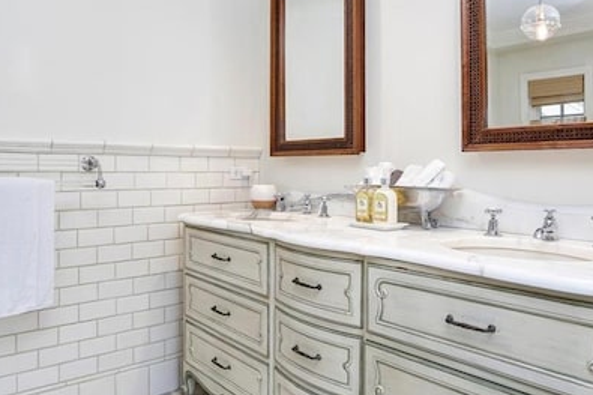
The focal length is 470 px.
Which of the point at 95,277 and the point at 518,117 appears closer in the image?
the point at 518,117

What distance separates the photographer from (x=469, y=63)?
175 cm

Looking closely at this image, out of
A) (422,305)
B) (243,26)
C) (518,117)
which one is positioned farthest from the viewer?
(243,26)

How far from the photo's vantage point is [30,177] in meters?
1.91

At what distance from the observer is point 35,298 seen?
6.00 ft

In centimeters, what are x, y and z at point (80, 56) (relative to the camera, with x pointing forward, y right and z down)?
(204, -97, -64)

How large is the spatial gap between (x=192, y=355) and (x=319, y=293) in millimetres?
973

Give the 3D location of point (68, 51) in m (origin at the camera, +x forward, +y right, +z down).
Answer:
(2.01, -1.01, -0.65)

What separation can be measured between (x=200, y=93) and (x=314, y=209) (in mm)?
854

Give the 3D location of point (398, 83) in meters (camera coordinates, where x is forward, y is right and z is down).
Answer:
(2.02, 0.43, -0.49)

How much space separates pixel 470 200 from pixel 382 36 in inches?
32.1

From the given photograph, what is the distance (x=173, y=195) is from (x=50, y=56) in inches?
33.5

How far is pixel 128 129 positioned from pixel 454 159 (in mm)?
1465

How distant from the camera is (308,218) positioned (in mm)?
2179

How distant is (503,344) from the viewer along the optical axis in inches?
44.4

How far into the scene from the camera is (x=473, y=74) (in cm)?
174

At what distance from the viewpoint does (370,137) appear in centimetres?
214

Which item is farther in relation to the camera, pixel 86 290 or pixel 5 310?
pixel 86 290

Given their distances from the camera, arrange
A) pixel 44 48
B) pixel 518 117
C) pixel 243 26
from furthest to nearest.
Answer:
1. pixel 243 26
2. pixel 44 48
3. pixel 518 117

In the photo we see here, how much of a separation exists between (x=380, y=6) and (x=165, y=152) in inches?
48.2

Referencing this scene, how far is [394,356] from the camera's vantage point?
135 centimetres

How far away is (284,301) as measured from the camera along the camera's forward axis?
1665mm
